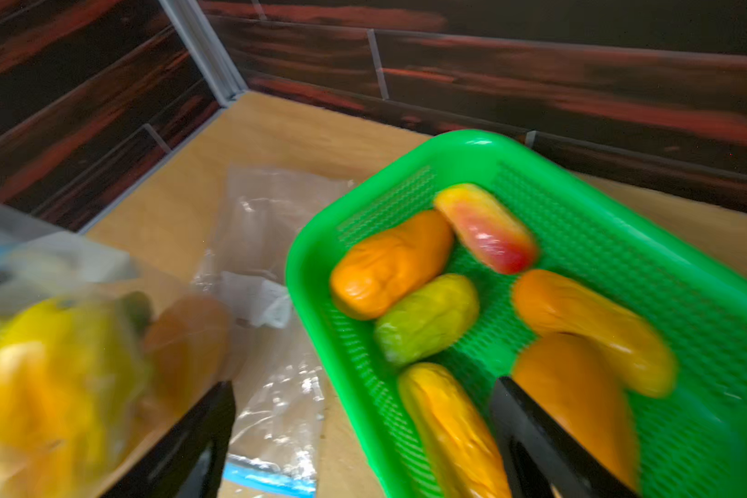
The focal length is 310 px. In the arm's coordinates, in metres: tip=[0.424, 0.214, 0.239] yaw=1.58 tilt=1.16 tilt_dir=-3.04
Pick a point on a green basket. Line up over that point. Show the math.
Green basket: at (714, 437)
Going straight down, the gripper lands at: (403, 448)
Error right in the picture ≈ 0.219 m
Error up in the picture ≈ 0.008 m
Picture right, in the arm's axes = (cos(yaw), sin(yaw)) = (cos(1.58), sin(1.58)) = (-0.009, 1.000)
Picture up, in the arm's axes = (-sin(yaw), cos(yaw)) = (-1.000, -0.009)
Move = error right × picture right + error up × picture up = 0.219 × (-0.009, 1.000) + 0.008 × (-1.000, -0.009) = (-0.010, 0.219) m
Target = tip + move = (0.424, 0.214) + (-0.010, 0.219) = (0.414, 0.433) m
Length of the move = √((-0.010)² + 0.219²) = 0.219 m
Already lined up (within 0.02 m)? 0.219 ≥ 0.02, so no
